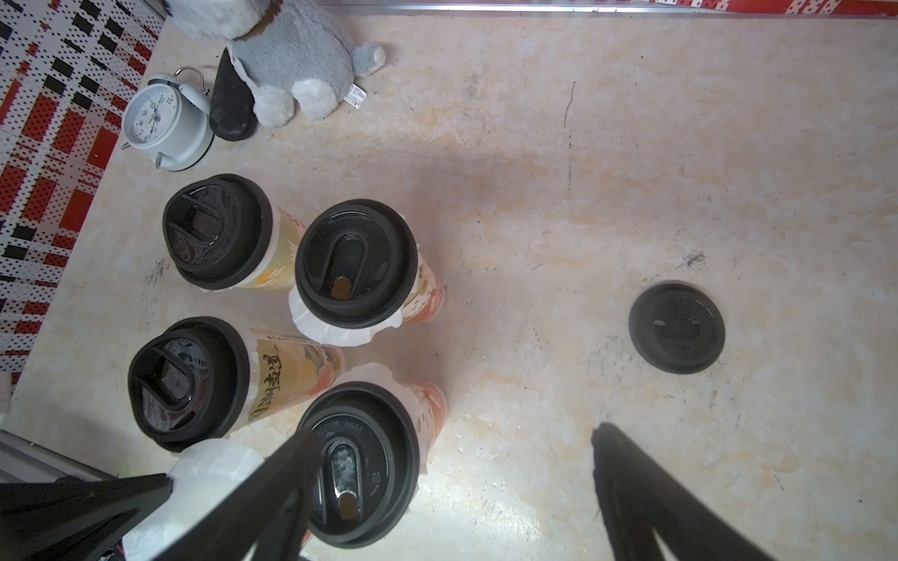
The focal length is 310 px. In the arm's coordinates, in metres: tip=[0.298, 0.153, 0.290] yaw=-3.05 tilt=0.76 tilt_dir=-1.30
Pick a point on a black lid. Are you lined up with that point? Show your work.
Black lid: at (357, 255)
Spot straight below the gripper: (495, 395)
Offset right in the picture ≈ -0.085 m
Offset up in the picture ≈ 0.096 m
Picture right, in the arm's axes = (cos(yaw), sin(yaw)) = (cos(-3.05), sin(-3.05)) = (-0.996, -0.091)
Picture up, in the arm's axes = (-sin(yaw), cos(yaw)) = (0.091, -0.996)
Move = offset right × picture right + offset up × picture up = -0.085 × (-0.996, -0.091) + 0.096 × (0.091, -0.996) = (0.093, -0.088) m
Goal = tip + move = (0.298, 0.153) + (0.093, -0.088) = (0.391, 0.065) m
Length of the move = √(0.093² + (-0.088)²) = 0.128 m
Lined up (within 0.02 m)? 0.128 ≥ 0.02, so no
